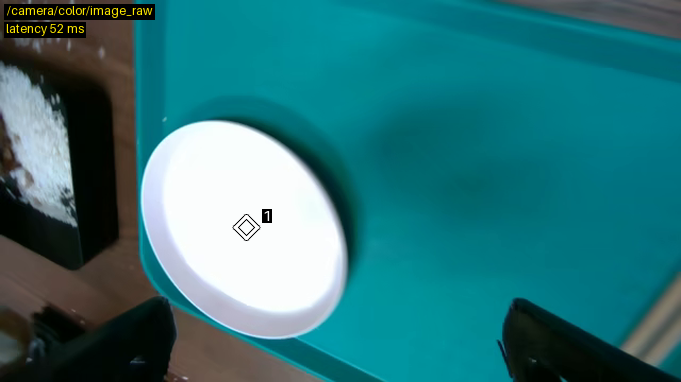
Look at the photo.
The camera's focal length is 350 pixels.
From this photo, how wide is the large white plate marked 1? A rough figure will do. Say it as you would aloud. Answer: twenty centimetres
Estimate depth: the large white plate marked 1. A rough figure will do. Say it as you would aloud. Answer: thirty centimetres
